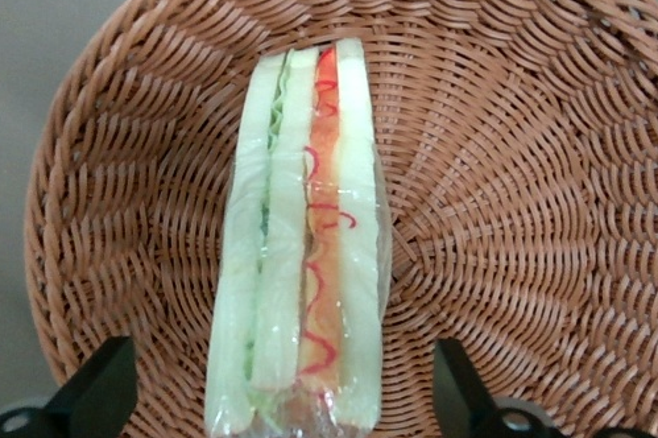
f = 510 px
Laterally, the basket at (558, 148) lies away from the gripper tips by 12.0 centimetres to the right.
Along where the gripper points, the separation between its tips and the basket at (558, 148) is 8.2 centimetres.
